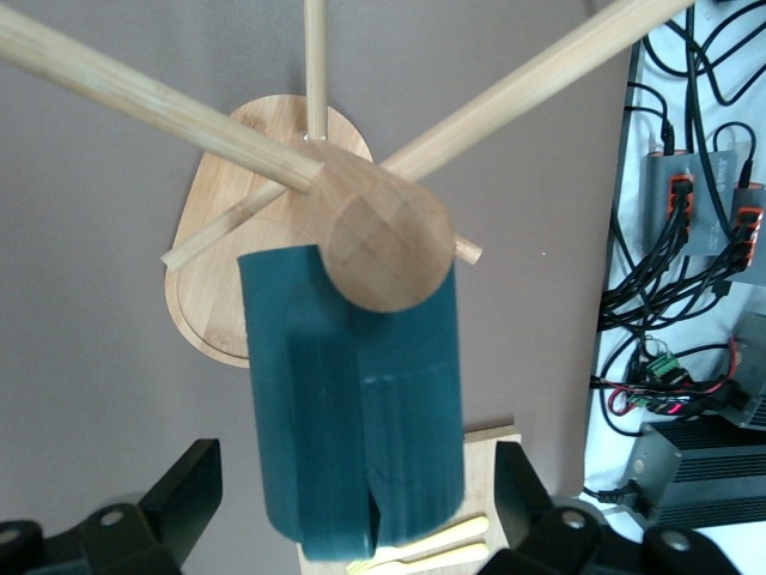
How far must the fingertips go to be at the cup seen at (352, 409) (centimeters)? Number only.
5.2
